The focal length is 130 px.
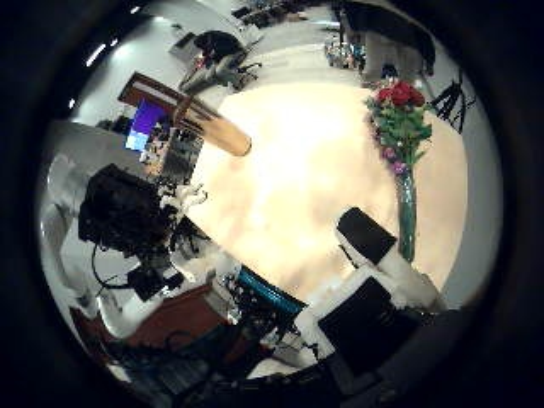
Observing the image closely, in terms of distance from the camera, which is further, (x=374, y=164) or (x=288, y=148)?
(x=288, y=148)

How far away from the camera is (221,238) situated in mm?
535

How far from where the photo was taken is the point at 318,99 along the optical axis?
381mm

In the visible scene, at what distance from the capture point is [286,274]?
0.385m

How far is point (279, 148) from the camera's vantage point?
445 mm

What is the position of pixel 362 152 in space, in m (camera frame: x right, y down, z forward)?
(0.276, -0.140, 0.305)

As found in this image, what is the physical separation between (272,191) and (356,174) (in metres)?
0.264

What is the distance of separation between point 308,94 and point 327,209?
0.445m

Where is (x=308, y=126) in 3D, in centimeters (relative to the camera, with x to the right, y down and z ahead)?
(14.3, -25.3, 39.5)

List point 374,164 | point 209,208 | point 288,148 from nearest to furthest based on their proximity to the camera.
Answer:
point 374,164 → point 288,148 → point 209,208

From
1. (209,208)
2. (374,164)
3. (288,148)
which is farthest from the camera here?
(209,208)

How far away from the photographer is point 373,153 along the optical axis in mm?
289

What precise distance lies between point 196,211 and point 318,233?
602mm

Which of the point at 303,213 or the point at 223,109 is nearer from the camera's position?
the point at 303,213

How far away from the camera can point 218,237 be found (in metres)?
0.547

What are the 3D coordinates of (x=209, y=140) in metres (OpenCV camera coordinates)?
(-0.198, -0.213, 0.409)

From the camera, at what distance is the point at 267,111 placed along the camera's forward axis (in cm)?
48.9

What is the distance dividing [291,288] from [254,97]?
2.725ft

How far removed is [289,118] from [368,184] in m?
0.354

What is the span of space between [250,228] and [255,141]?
34.1 centimetres

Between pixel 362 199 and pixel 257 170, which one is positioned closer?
pixel 362 199

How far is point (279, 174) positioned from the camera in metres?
0.435

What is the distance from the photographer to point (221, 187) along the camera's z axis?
1.859ft
